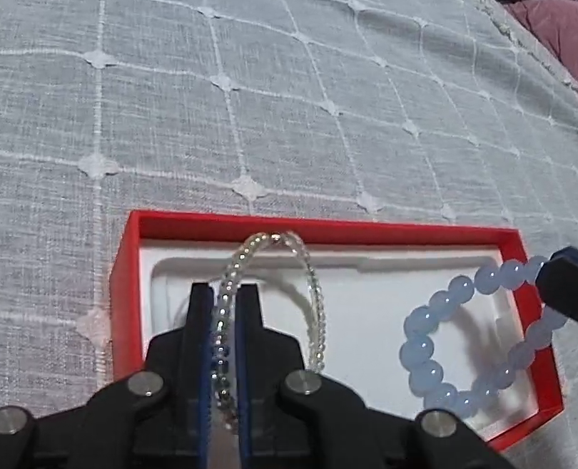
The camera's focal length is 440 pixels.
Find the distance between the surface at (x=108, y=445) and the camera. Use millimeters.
Depth: 62 mm.
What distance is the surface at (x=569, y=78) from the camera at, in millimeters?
Roughly 601 mm from the viewpoint.
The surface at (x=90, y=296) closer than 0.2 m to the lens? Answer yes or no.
yes
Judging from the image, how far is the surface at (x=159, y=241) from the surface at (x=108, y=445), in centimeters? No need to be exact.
Looks like 7 cm.
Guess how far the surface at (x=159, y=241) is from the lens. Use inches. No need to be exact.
5 in, roughly.
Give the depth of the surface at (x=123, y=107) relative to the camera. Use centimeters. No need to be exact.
Roughly 19 cm from the viewpoint.
